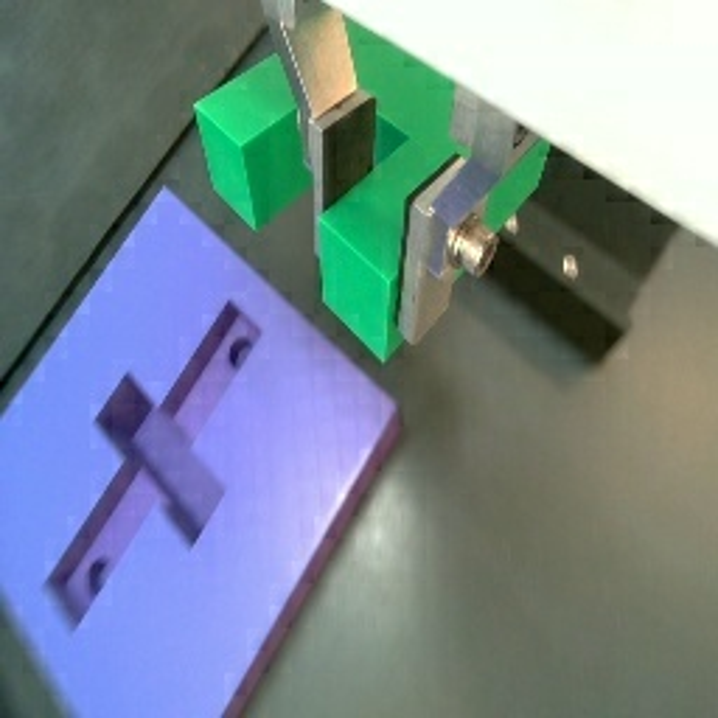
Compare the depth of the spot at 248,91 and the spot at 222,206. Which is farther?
spot at 222,206
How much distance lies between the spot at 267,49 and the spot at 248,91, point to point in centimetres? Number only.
30.4
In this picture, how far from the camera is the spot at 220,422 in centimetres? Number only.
29.3
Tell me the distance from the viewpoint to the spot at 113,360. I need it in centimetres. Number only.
31.7
